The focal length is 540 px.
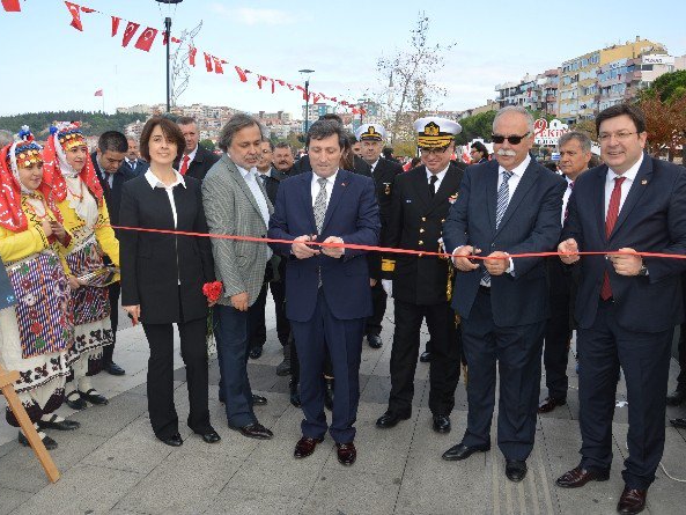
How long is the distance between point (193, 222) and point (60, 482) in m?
1.77

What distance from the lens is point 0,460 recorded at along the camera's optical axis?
3.50m

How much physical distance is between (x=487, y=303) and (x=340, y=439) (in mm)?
1300

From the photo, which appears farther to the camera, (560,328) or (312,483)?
(560,328)

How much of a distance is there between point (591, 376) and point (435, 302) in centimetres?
111

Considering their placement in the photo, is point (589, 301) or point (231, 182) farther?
point (231, 182)

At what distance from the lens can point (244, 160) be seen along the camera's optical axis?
3818mm

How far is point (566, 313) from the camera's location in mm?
4385

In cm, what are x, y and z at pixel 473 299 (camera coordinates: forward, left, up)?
(333, -81, -26)

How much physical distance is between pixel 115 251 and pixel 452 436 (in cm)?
294

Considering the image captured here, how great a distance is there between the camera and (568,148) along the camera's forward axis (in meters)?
4.57

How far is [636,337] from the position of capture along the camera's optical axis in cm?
293

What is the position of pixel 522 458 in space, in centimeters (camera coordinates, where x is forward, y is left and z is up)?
(334, -112, -126)

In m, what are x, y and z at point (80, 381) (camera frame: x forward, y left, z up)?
(4.44, 2.15, -1.01)

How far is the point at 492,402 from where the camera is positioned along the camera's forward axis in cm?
351

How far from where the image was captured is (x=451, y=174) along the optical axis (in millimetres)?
3837

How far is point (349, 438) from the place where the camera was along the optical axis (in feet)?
11.6

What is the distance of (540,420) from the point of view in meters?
4.17

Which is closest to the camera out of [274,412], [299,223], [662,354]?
[662,354]

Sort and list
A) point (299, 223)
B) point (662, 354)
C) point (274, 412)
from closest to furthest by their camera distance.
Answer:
1. point (662, 354)
2. point (299, 223)
3. point (274, 412)

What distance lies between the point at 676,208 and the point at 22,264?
3.94 metres

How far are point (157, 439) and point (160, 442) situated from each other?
0.05m

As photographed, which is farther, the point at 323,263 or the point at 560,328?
the point at 560,328
